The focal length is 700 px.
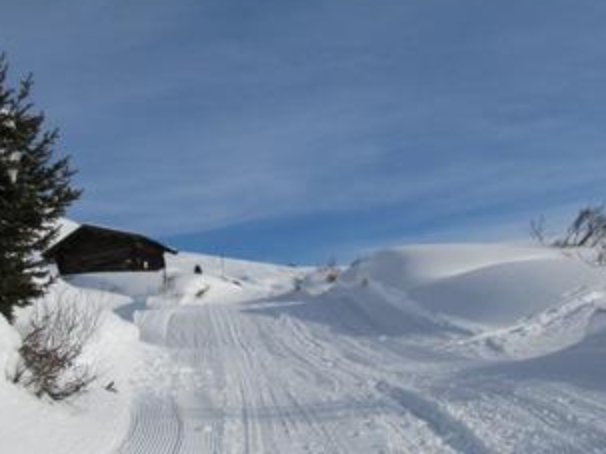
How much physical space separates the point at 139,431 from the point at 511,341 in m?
8.13

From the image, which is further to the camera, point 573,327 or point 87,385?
point 573,327

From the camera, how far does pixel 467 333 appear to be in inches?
588

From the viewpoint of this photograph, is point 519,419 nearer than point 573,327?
Yes

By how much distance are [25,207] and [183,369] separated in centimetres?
402

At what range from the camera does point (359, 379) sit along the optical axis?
34.2 ft

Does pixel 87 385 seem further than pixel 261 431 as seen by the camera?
Yes

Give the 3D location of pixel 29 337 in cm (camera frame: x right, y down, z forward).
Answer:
(-368, 148, 933)

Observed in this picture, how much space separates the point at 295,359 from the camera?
1288 cm

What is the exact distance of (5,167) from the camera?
10.8 m

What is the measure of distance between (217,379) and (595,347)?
553 centimetres

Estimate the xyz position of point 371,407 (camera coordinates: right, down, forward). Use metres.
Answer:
(0.78, 2.09, 8.28)

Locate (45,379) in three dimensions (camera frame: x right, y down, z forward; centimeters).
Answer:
(-313, 184, 844)

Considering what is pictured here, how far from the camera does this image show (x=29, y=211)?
11041 mm

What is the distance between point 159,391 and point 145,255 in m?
37.4

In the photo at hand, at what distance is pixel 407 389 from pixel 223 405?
2.38 m

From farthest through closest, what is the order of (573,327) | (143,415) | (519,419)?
(573,327) > (143,415) > (519,419)

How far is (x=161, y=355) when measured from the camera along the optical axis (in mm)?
14916

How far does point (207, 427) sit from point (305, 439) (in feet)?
4.37

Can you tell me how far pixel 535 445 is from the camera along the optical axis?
6011mm

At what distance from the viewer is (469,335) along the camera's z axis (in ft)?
48.2

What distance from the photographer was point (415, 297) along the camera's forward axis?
2058 cm

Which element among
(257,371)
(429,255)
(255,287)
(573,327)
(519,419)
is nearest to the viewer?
(519,419)
